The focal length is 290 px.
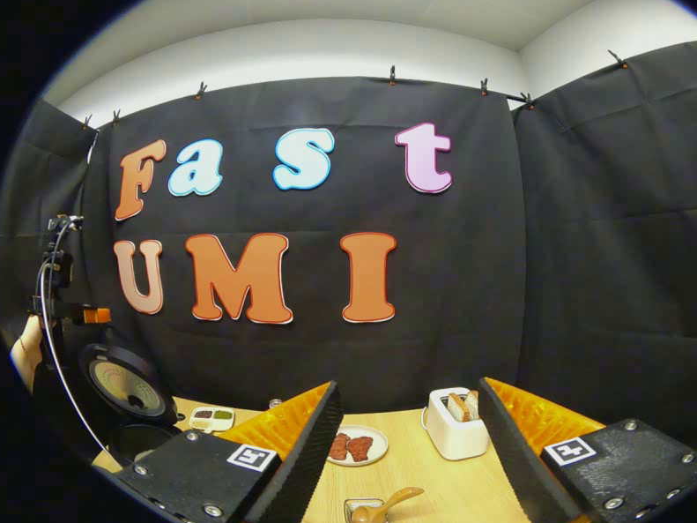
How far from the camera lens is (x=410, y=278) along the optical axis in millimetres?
849

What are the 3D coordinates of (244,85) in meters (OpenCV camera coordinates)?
(-0.441, -0.732, 0.812)

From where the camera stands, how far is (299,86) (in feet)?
2.683

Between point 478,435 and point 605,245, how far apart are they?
0.669 m

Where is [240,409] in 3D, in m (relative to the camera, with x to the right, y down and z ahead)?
(-0.423, 0.595, 0.835)

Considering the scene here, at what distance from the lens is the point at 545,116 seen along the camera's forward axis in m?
0.722

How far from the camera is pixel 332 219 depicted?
0.832 m

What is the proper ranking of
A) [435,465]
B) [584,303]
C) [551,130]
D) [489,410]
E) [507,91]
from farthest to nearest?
[507,91] → [551,130] → [584,303] → [435,465] → [489,410]

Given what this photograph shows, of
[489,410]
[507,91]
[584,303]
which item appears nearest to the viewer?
[489,410]

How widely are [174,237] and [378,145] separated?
766 mm

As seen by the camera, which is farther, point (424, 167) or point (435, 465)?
point (424, 167)

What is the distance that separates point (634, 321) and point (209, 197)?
4.324 feet

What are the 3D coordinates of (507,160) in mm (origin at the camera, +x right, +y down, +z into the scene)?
(557, -419, 826)

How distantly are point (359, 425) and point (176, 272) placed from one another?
0.802 metres

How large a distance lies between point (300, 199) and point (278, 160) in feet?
0.566

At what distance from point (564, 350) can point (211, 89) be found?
5.455ft

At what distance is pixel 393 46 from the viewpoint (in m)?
0.907

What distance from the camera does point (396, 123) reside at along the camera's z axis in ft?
2.704

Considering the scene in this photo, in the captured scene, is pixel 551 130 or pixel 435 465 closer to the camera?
pixel 435 465

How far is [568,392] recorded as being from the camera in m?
0.582

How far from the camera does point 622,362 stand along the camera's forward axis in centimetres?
42.0

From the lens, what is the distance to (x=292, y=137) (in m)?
0.818
